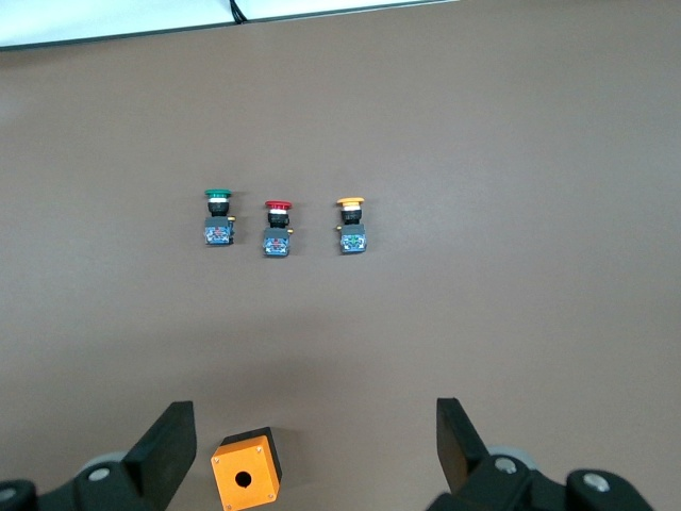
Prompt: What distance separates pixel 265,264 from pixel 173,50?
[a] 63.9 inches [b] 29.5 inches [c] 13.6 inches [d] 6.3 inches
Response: c

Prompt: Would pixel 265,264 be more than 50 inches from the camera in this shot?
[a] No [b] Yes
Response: a

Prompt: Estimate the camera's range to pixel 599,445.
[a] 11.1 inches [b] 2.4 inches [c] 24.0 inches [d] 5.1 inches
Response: c

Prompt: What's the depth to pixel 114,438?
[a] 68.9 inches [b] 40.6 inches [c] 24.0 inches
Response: c

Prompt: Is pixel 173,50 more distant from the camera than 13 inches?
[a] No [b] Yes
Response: b

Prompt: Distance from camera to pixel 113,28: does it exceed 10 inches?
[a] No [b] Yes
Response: b

